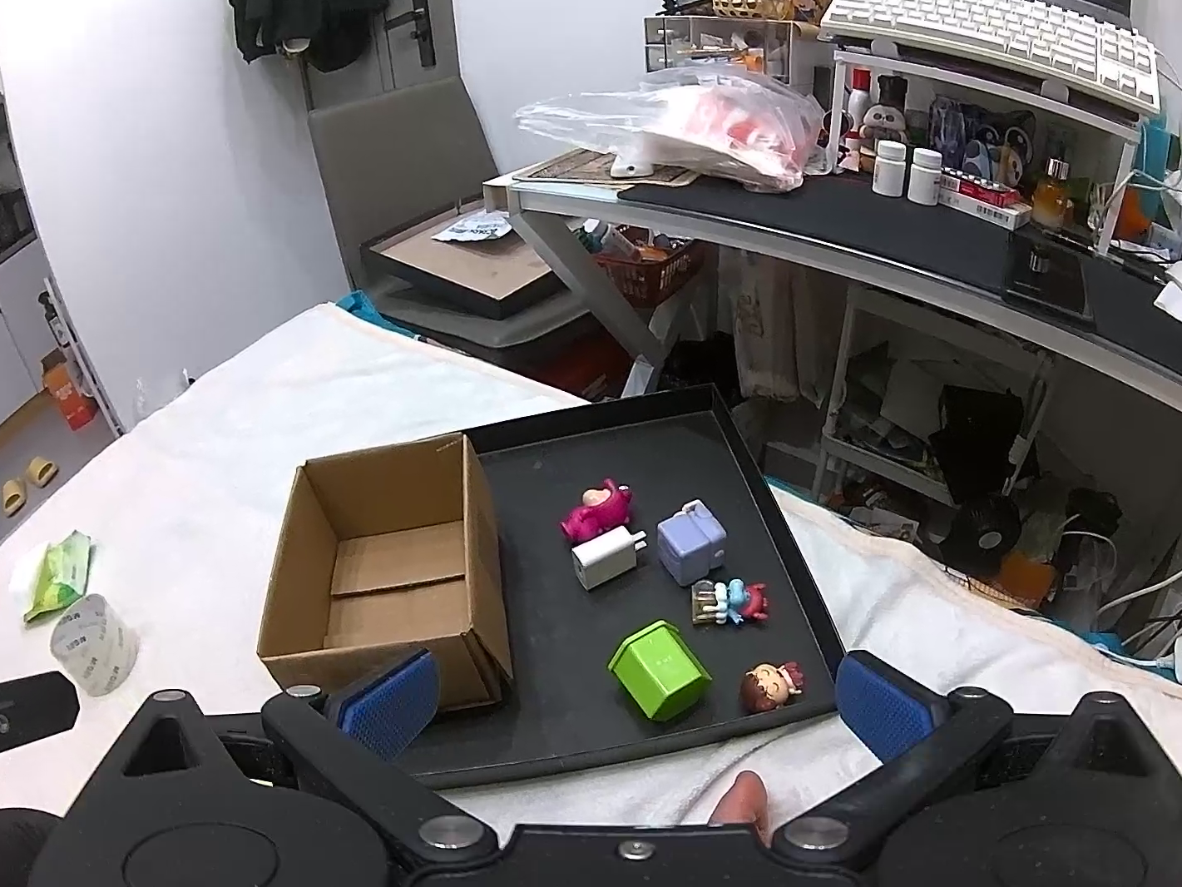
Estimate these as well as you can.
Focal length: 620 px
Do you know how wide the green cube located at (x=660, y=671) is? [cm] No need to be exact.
5 cm.
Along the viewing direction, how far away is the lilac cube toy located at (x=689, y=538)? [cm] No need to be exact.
46 cm.
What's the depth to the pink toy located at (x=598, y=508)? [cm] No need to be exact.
50 cm.
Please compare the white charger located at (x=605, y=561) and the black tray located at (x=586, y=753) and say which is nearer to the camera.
The black tray.
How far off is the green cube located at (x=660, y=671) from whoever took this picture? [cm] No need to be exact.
38 cm.
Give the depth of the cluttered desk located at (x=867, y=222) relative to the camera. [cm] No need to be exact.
46 cm.
